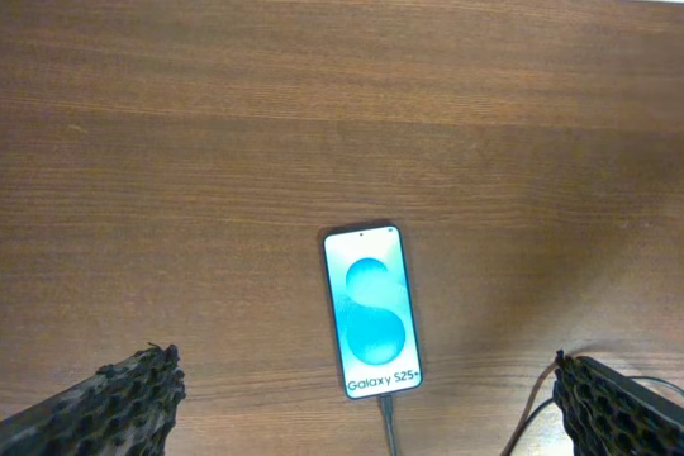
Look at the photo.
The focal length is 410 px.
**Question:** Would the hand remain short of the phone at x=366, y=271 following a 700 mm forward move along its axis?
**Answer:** nope

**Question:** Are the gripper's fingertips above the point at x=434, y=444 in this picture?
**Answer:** yep

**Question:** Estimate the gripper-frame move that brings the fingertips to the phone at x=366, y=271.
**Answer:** left: 10 mm / down: 138 mm / forward: 264 mm

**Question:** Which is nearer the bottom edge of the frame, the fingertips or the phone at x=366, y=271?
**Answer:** the fingertips

